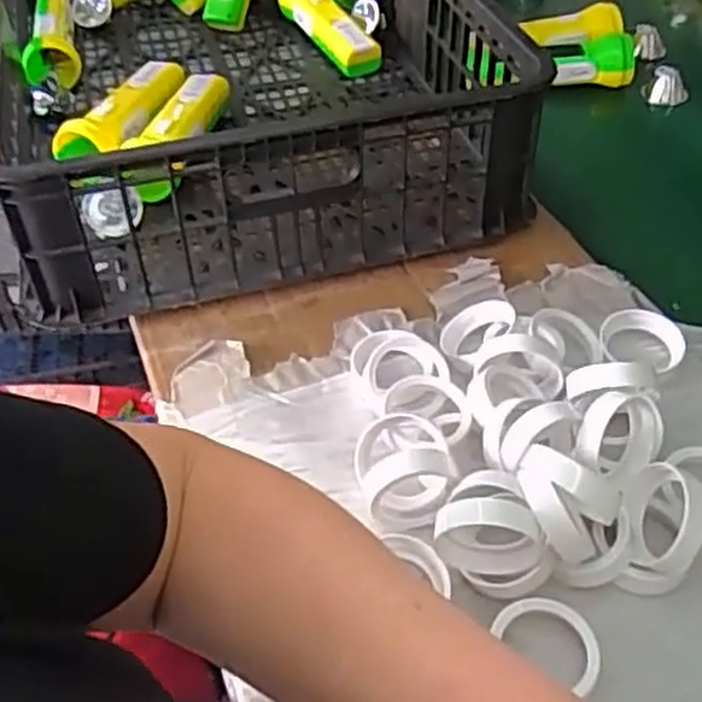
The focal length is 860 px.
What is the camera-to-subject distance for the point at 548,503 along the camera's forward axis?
0.424 metres

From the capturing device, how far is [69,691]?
0.766 ft

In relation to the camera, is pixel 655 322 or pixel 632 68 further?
pixel 632 68

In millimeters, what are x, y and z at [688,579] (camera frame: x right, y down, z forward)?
(175, 118, 454)

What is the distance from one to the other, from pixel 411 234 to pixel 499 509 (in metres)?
0.270

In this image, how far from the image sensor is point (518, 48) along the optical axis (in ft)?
1.956

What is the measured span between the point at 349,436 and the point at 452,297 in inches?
5.66

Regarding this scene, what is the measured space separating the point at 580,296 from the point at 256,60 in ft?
1.321

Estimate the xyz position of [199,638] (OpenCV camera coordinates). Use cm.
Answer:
(-5.7, 10.8, 33.5)

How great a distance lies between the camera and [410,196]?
66.9 centimetres

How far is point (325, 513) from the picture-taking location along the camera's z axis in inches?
13.43

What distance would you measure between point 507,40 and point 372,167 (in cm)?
15.9

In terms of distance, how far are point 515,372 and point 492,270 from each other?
0.107 meters

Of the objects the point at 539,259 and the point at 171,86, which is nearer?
the point at 539,259

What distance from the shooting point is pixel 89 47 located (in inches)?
31.01

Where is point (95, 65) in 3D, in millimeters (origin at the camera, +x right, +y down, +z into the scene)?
(-236, -263, 773)

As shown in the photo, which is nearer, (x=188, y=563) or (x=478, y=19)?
(x=188, y=563)

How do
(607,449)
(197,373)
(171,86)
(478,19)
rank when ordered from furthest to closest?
1. (171,86)
2. (478,19)
3. (197,373)
4. (607,449)

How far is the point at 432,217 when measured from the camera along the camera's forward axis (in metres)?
0.660

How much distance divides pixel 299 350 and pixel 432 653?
30.8cm

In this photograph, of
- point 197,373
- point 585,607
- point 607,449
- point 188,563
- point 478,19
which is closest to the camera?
point 188,563

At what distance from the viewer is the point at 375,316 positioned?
0.594m

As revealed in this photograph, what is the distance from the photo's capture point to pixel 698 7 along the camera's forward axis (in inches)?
38.96
